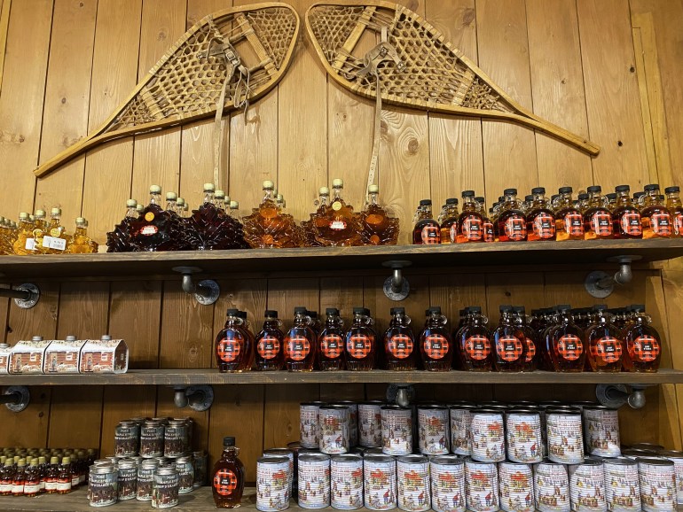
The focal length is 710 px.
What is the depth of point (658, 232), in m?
1.579
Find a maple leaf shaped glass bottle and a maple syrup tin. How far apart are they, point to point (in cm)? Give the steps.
Maple leaf shaped glass bottle: pixel (337, 221), depth ≈ 167.0 cm
Maple syrup tin: pixel (314, 480), depth ≈ 152.4 cm
Gap across the image ≈ 56.9 cm
Depth gap = 167.0 - 152.4 = 14.6 cm
Straight-line distance = √(gap across the image² + depth gap²) = √(56.9² + 14.6²) = 58.7 cm
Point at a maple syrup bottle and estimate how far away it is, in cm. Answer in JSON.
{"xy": [228, 477], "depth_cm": 156.7}
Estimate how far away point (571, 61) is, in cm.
196.1
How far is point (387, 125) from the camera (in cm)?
196.8
